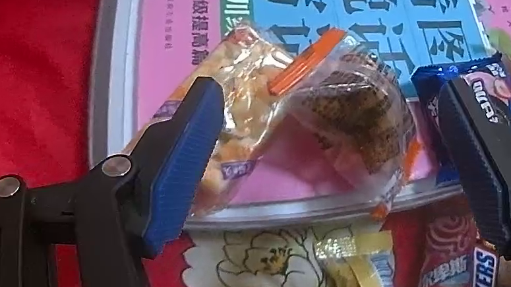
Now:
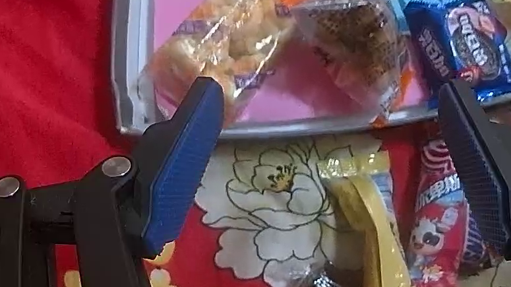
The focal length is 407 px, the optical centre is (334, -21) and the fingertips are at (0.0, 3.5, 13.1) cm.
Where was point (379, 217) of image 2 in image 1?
out of view
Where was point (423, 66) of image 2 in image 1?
[432, 136]
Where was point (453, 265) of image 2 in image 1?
out of view
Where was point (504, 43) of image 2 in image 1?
out of view
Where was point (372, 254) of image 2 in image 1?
out of view
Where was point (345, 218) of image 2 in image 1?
out of view
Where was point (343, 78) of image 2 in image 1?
[343, 161]
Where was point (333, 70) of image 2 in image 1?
[332, 154]
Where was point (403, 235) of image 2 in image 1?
out of view
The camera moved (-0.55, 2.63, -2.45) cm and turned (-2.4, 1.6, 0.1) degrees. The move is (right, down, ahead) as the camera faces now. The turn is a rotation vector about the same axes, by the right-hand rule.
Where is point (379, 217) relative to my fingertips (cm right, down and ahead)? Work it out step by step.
Match in image 1: out of view, so can't triangulate
Estimated depth: about 16.9 cm
Right of the camera: about 2.1 cm
Down from the camera: about 11.3 cm
Offset = (right, down, depth) - fingertips = (2.1, 11.3, 16.9) - (0.0, 3.5, 13.1) = (2.1, 7.8, 3.8) cm
Would closing now pinch that exact spot? no
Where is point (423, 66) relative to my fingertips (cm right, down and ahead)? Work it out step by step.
Match in image 1: (432, 136)
Lens distortion: too large to triangulate
Estimated depth: about 24.2 cm
Right of the camera: about 5.5 cm
Down from the camera: about 5.4 cm
Offset = (right, down, depth) - fingertips = (5.5, 5.4, 24.2) - (0.0, 3.5, 13.1) = (5.5, 1.9, 11.1) cm
Would closing now pinch that exact spot? no
